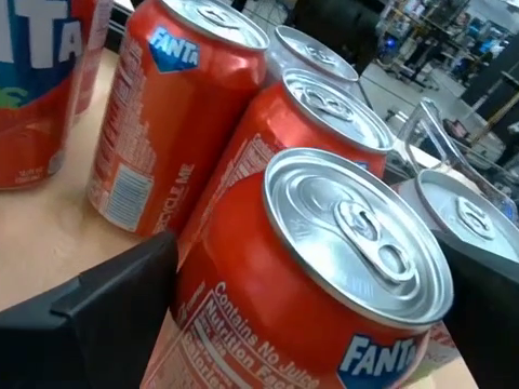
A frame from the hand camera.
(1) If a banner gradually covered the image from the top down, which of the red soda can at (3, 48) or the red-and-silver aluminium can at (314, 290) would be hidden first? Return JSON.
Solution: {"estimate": "the red soda can"}
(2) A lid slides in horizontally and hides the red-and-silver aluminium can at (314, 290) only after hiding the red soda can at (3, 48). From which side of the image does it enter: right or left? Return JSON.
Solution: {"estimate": "left"}
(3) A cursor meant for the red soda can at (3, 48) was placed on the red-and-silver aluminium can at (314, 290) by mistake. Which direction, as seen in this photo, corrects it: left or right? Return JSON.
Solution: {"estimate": "left"}
